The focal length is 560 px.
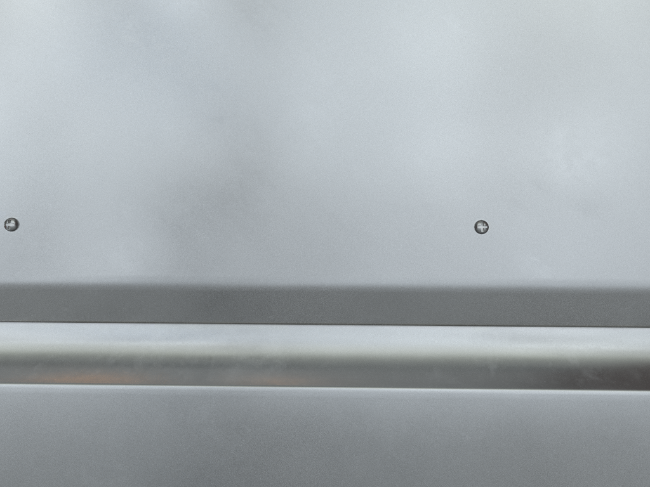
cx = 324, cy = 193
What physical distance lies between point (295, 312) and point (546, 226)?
0.52ft

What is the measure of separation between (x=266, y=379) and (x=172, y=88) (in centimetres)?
18

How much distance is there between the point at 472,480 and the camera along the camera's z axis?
31 centimetres

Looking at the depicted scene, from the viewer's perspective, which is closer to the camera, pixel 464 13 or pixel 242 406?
pixel 242 406

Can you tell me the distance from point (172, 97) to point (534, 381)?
273 millimetres

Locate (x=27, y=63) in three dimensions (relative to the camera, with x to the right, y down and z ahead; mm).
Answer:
(-186, -81, 351)

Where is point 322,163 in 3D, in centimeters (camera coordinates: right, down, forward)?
(0, -2, 34)

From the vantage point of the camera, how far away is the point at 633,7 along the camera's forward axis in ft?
1.14

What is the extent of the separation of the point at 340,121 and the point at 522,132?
111mm

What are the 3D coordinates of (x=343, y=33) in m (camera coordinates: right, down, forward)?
(0.01, -0.10, 0.35)

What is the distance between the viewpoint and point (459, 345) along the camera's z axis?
336 mm

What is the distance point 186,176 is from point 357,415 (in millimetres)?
172

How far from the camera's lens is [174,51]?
350 millimetres

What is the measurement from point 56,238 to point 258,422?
163mm

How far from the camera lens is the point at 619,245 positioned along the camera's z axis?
333 mm

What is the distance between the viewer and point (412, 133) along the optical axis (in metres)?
0.34

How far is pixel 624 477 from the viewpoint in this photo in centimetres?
31

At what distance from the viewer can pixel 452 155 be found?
34 cm

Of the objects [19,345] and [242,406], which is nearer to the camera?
[242,406]

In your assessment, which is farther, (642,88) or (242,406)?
(642,88)

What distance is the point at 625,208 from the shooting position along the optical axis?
33cm
